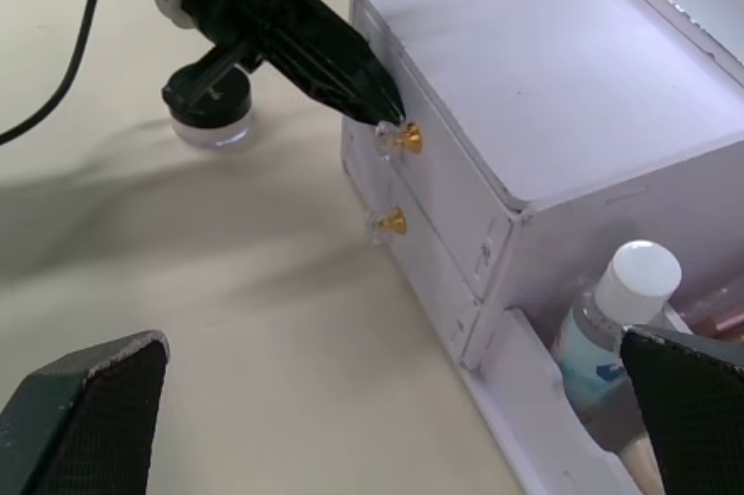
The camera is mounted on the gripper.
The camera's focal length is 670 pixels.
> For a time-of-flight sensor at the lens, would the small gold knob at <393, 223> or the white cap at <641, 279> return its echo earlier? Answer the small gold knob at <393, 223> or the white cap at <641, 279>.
The white cap.
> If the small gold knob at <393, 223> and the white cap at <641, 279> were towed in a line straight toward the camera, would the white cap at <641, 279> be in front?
Yes.
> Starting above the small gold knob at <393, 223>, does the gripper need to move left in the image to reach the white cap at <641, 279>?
No.
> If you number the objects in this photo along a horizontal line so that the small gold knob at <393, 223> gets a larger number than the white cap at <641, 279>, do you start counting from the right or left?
Right.
